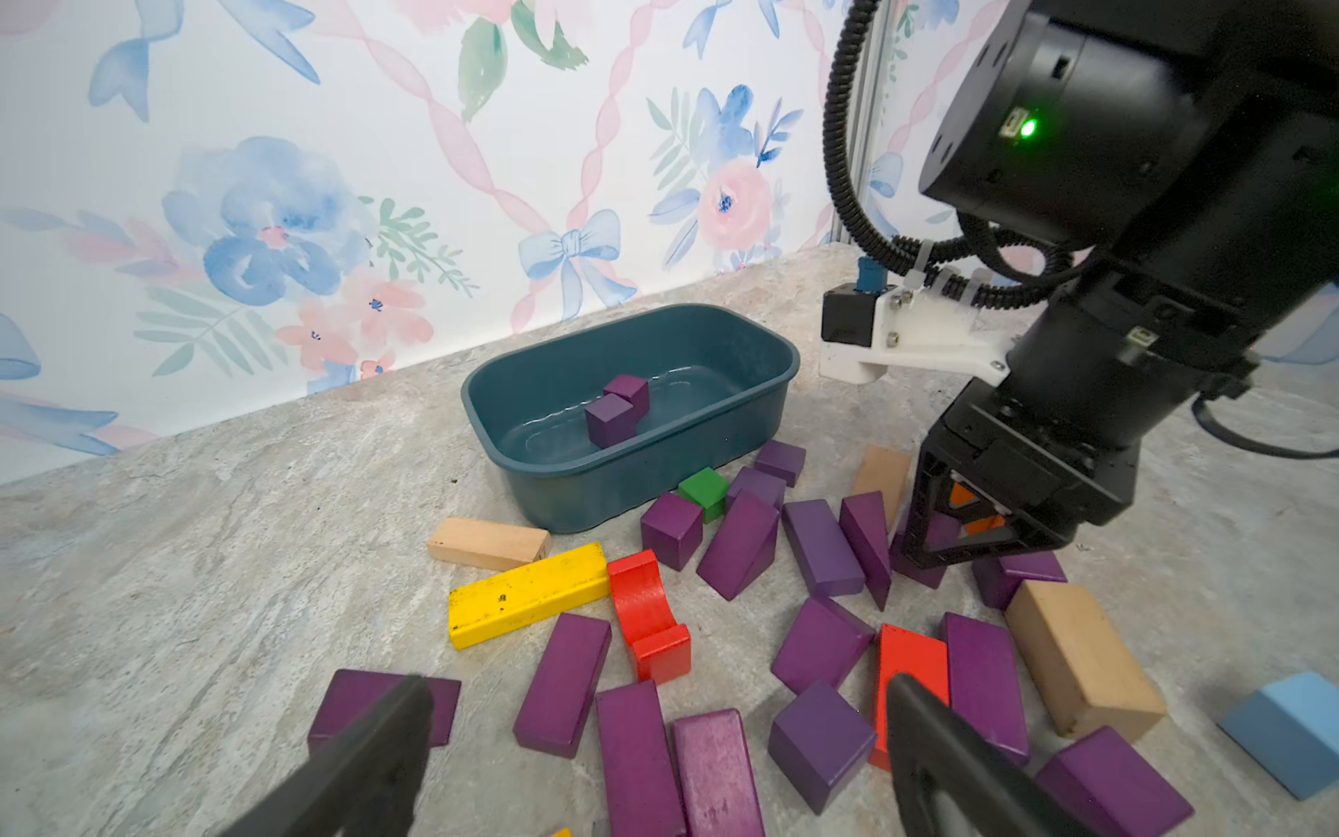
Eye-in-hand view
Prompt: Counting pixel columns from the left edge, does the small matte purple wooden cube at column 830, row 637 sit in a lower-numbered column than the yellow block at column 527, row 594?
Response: no

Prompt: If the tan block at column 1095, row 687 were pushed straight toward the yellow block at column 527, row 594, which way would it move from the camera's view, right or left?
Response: left

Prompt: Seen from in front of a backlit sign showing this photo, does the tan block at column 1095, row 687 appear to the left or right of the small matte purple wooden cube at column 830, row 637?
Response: right

